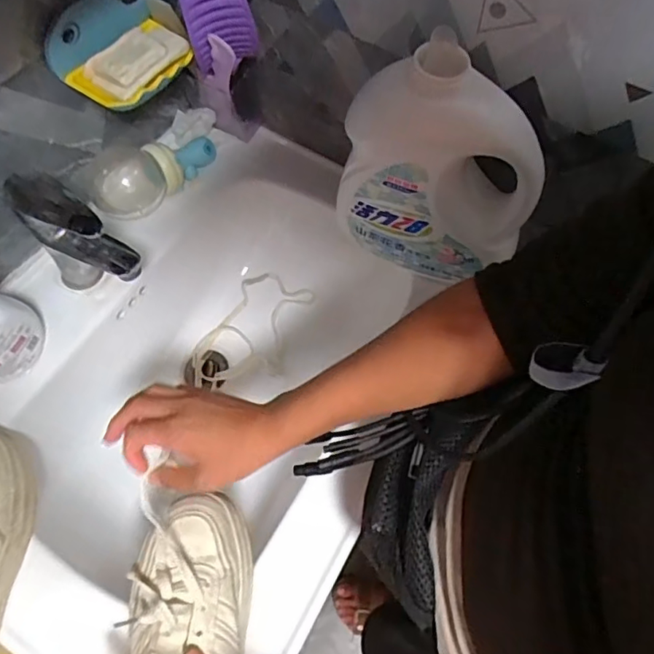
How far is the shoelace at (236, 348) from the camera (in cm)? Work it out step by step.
Opposite edges: (273, 273), (217, 390)
Actual size ≈ 18.1 cm
Size in pixels = √((273 − 217)² + (390 − 273)²) = 130 px
Focal length ≈ 530 px
Distance from the camera = focal length × actual size / size in pixels = 530 × 18.1 / 130 = 73.8 cm
